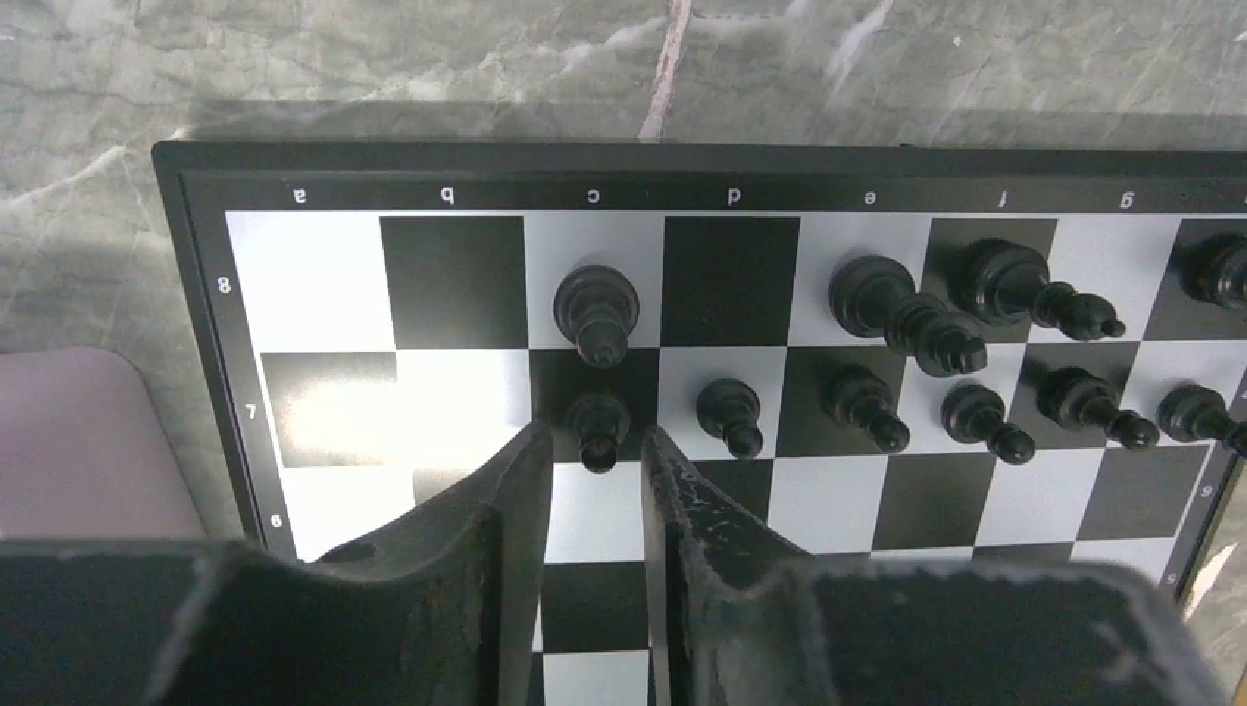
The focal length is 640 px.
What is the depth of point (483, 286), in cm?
14.7
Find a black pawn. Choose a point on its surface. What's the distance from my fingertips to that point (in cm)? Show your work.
Where the fingertips would meet: at (595, 431), depth ~ 14.9 cm
Black pawn: at (599, 427), depth ~ 16.0 cm
Forward = object depth - fingertip depth = 16.0 - 14.9 = 1.1 cm
Right of the fingertips ~ 0.0 cm
Down from the fingertips ~ 0.0 cm
Total distance = sqrt(forward**2 + right**2 + down**2) = sqrt(1.1**2 + 0.0**2 + 0.0**2) = 1.1 cm
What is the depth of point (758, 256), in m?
0.149
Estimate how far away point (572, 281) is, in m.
0.143
